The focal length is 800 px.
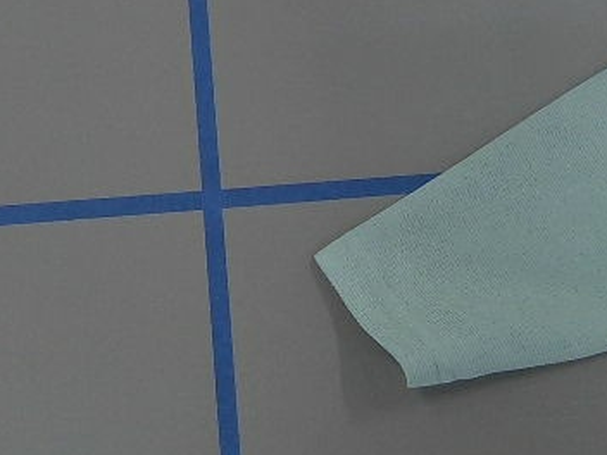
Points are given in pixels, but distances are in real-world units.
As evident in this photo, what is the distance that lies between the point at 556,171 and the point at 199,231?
0.193 m

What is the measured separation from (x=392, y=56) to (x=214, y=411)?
0.207 meters

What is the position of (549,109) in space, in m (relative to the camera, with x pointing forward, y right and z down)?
(0.433, 0.133, -0.064)

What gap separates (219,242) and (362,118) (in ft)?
0.328

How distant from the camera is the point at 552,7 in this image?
43.7 centimetres

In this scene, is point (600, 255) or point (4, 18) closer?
point (4, 18)

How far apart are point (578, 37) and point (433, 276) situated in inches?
6.15

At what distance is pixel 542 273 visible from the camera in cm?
42.8

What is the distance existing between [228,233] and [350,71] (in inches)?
4.25

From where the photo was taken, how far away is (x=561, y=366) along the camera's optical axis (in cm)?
43.1

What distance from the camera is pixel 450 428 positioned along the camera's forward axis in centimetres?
42.4

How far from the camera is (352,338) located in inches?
16.54

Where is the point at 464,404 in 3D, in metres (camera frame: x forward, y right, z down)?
(0.425, 0.083, 0.091)

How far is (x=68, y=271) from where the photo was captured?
0.405m

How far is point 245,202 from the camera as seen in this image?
41.6 centimetres

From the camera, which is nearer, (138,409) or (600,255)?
(138,409)

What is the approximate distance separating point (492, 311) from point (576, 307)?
4.7cm

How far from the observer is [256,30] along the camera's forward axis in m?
0.420

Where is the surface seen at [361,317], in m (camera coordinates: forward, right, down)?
(0.408, 0.029, 0.045)

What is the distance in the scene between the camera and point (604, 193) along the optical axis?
435 millimetres
